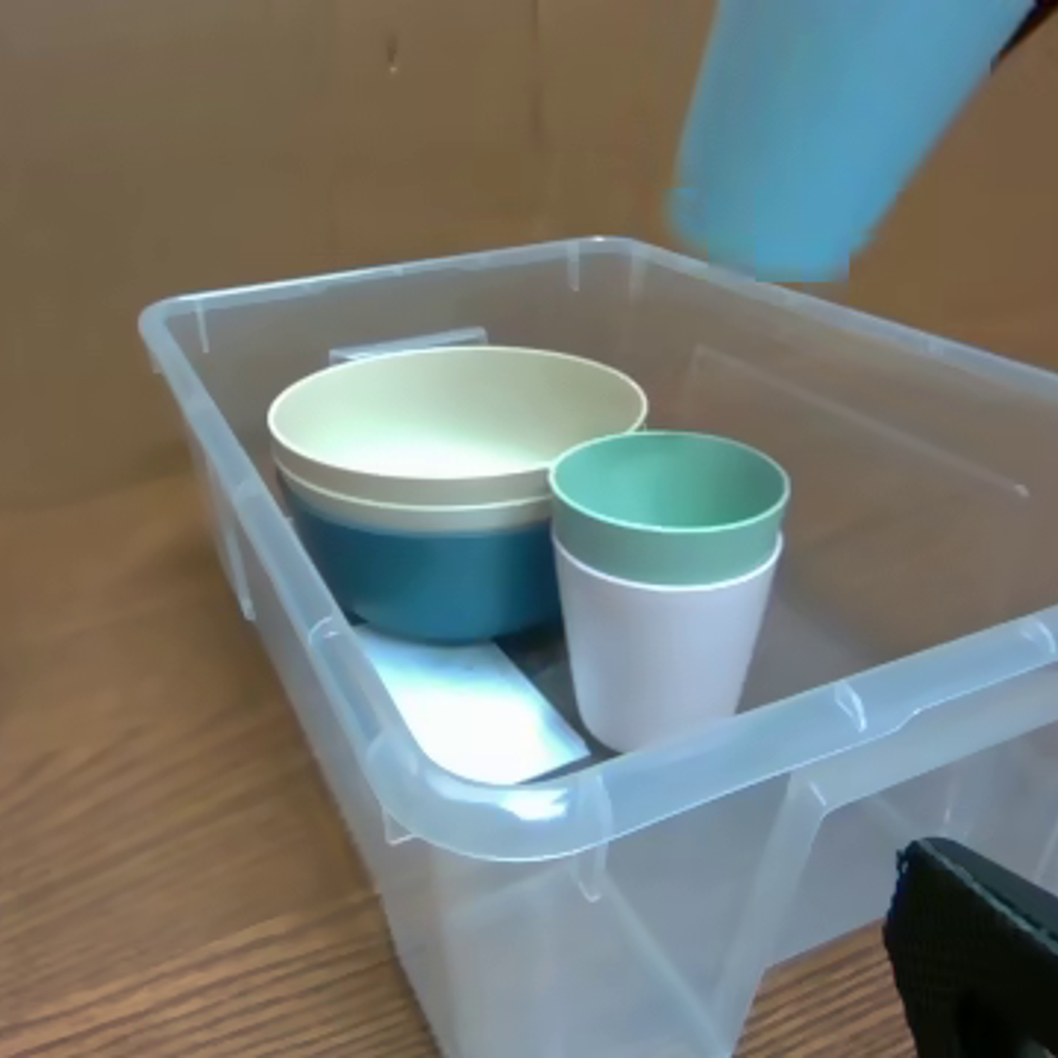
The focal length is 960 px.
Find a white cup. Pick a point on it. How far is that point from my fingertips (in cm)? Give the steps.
Where the fingertips would meet: at (421, 870), depth ≈ 9.5 cm
White cup: at (665, 662), depth ≈ 30.9 cm
Forward = object depth - fingertip depth = 30.9 - 9.5 = 21.4 cm
Right of the fingertips ≈ 7.7 cm
Down from the fingertips ≈ 0.9 cm
Straight-line distance = √(forward² + right² + down²) = √(21.4² + 7.7² + 0.9²) = 22.8 cm
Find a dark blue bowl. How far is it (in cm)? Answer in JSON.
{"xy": [427, 574], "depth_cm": 38.0}
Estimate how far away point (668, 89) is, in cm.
64.8
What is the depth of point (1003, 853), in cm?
26.2
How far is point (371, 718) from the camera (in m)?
0.19
